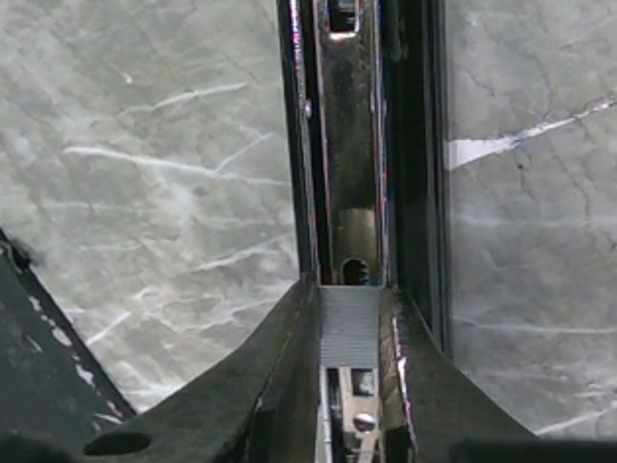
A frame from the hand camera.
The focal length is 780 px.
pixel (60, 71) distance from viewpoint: 18.3 centimeters
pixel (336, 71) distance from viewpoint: 13.8 centimeters
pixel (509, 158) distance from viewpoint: 17.0 centimeters
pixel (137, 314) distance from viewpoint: 21.2 centimeters
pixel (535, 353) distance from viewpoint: 19.2 centimeters
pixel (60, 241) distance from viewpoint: 20.5 centimeters
